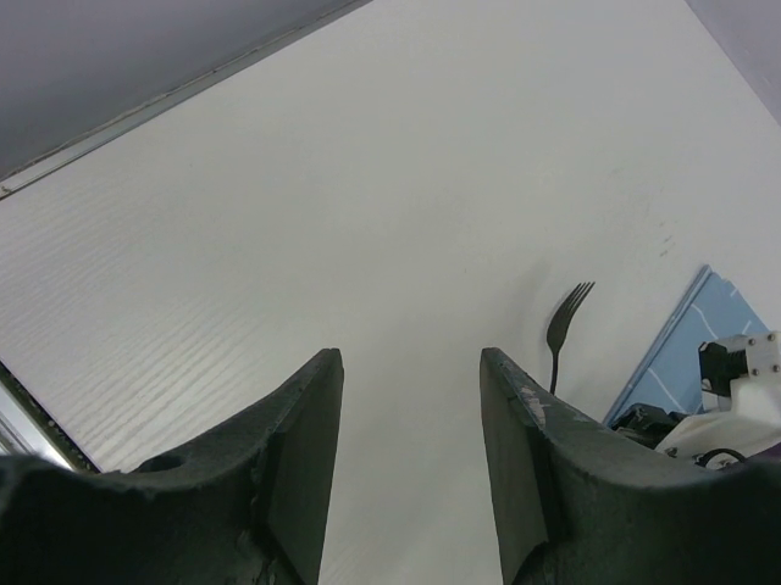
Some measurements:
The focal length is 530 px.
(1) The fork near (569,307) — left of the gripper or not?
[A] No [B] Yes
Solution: [A] No
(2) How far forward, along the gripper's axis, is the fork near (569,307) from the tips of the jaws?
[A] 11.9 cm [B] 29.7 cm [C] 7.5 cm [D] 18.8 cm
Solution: [D] 18.8 cm
